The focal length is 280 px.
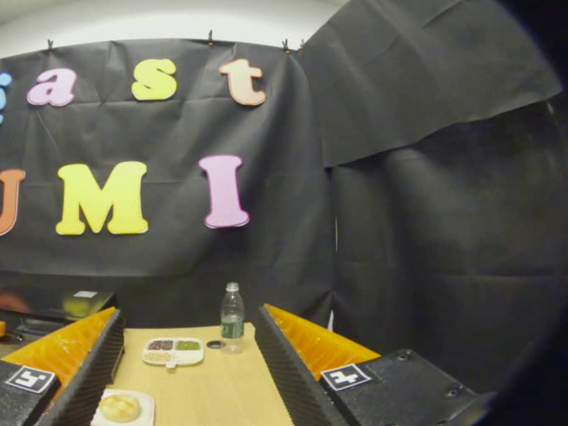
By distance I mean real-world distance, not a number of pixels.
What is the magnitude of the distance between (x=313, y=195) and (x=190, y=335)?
0.765 meters

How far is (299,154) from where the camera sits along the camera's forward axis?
3.765ft

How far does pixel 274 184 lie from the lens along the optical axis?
3.598 ft

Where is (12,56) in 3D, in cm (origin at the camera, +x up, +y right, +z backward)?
(87.9, -115.3, -55.1)

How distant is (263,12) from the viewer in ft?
4.408

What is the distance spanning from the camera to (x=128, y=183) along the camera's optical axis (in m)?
0.848

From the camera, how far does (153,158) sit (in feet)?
2.965

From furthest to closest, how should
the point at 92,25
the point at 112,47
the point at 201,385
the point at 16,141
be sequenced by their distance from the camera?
1. the point at 92,25
2. the point at 112,47
3. the point at 16,141
4. the point at 201,385

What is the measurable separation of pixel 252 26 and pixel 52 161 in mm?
1419

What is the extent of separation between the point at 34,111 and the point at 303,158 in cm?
117.4

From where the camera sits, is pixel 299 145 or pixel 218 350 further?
pixel 299 145

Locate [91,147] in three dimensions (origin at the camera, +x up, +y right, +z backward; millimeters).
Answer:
(289, -696, -792)

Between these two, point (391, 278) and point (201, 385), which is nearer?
point (201, 385)

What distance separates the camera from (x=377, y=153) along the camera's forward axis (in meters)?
0.921

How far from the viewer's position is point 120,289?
0.780 meters

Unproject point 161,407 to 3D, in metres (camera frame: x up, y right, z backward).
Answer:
(-0.430, -0.182, -0.354)

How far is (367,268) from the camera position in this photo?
3.201 ft

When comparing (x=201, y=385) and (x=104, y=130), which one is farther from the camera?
(x=104, y=130)

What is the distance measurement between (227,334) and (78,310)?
0.368 metres

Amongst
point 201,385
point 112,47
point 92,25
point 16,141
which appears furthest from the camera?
point 92,25

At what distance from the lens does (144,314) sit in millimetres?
807

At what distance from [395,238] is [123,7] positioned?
2081 millimetres

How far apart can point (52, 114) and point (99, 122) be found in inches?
8.79
